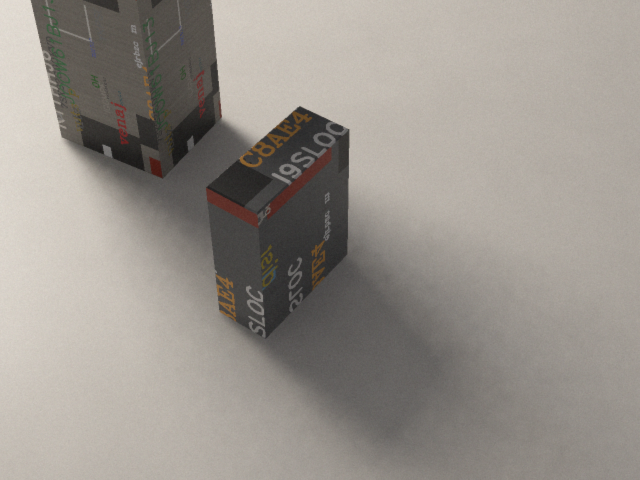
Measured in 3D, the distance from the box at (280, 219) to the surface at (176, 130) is 14.2 cm.
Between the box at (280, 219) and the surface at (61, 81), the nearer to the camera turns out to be the box at (280, 219).
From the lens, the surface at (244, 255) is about 53.2 cm away.
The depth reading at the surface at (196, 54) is 63.0 cm.
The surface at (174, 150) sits 64.8 cm from the camera.
